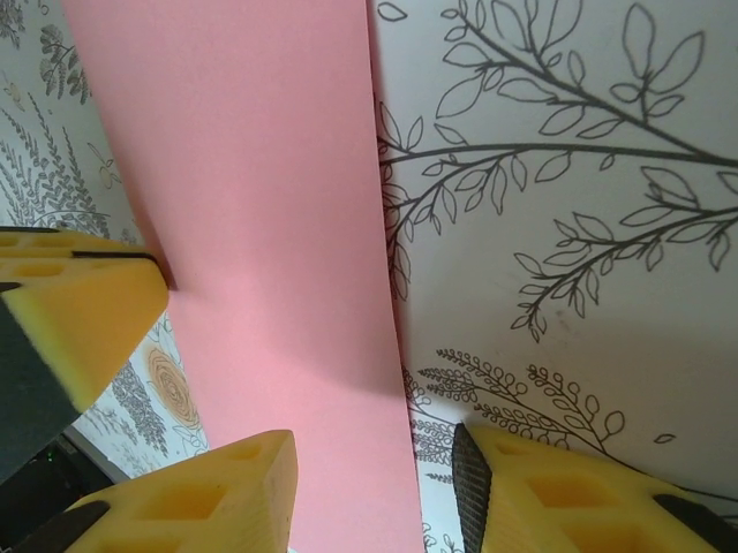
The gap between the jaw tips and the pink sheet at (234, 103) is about 3 inches.
